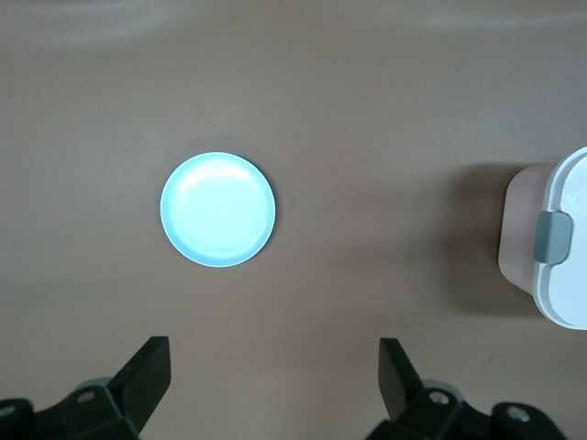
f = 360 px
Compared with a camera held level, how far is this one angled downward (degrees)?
83
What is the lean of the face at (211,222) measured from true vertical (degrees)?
89
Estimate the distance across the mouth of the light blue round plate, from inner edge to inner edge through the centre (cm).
17.4
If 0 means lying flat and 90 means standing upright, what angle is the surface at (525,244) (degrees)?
77
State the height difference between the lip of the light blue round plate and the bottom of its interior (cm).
1.2
